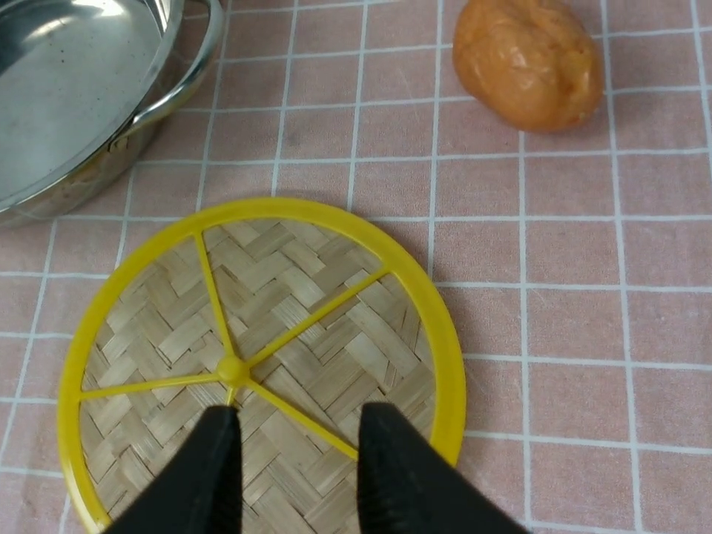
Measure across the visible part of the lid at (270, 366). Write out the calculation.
Actual size ≈ 22.3 cm
Opposite edges: (64, 366), (463, 366)
Size in pixels = 463 - 64 = 399 px
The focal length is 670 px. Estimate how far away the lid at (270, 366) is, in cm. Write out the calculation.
Distance from the camera = focal length * actual size / size in pixels = 670 * 22.3 / 399 = 37.4 cm
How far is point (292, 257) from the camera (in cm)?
37.5
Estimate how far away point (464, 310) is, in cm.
36.1
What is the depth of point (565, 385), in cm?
33.6
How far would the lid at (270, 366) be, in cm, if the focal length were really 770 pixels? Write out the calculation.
Distance from the camera = focal length * actual size / size in pixels = 770 * 22.3 / 399 = 43.0 cm
